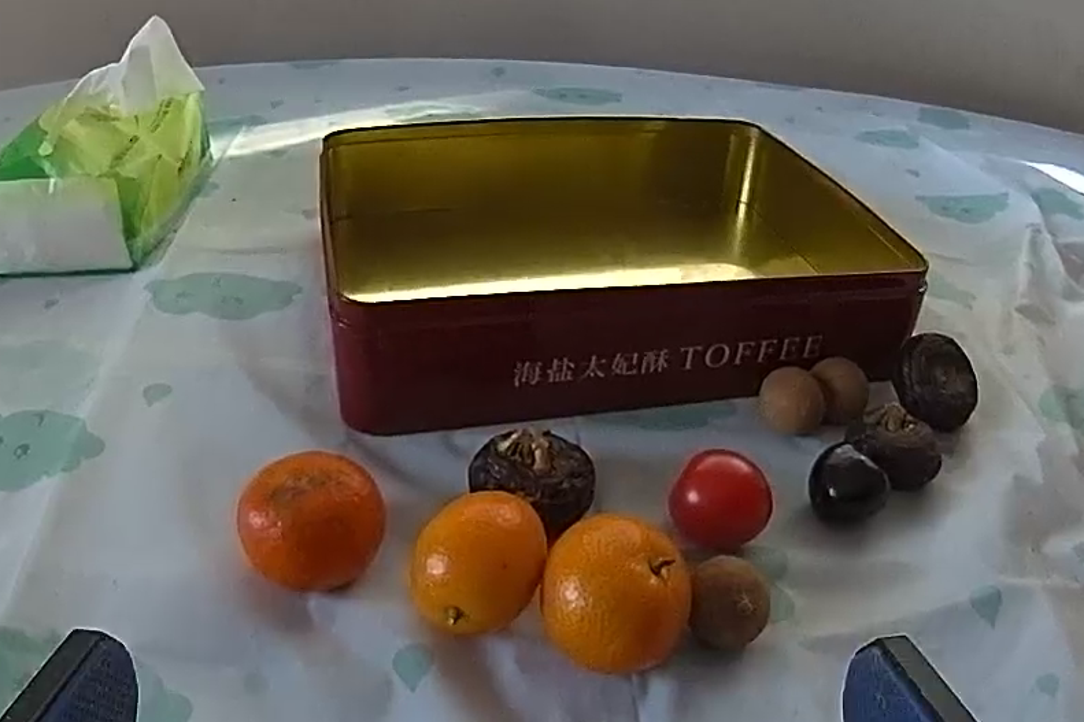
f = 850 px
From this camera angle, which side of the glossy round orange at (x=313, y=513) should you search to find the green tissue pack: left or right?
A: left B: right
-> A
True or false: the glossy round orange at (x=313, y=513) is not smaller than the green tissue pack in real life?
A: true B: false
-> B
If the glossy round orange at (x=313, y=513) and the green tissue pack were packed in a box in reverse order from how the photo shows them, which side would the green tissue pack be on, left or right?
A: left B: right
-> B
Applying a synthetic depth-of-field filter focused right near the lens, which would lose more detail, the green tissue pack or the glossy round orange at (x=313, y=513)?
A: the green tissue pack B: the glossy round orange
-> A
Centered and lined up on top of the green tissue pack, would the glossy round orange at (x=313, y=513) extend past both ends of it?
A: no B: yes
-> A
Should the photographer's focus distance for the glossy round orange at (x=313, y=513) be set farther or nearer compared with that for the green tissue pack?
A: farther B: nearer
-> B
